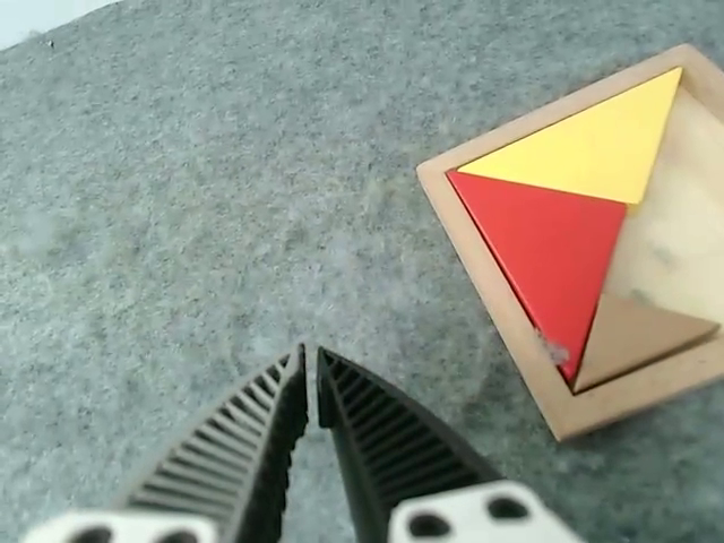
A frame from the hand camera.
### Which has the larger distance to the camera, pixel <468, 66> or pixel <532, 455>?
Pixel <468, 66>.

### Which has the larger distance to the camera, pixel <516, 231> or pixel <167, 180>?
Pixel <167, 180>.

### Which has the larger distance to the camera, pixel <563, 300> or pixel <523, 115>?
Pixel <523, 115>.

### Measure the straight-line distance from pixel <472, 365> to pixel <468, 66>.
Approx. 152 millimeters.

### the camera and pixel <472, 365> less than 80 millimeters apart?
No.

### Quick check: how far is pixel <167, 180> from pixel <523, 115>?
Approx. 182 millimeters.

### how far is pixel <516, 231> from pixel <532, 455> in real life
Approx. 77 millimeters.

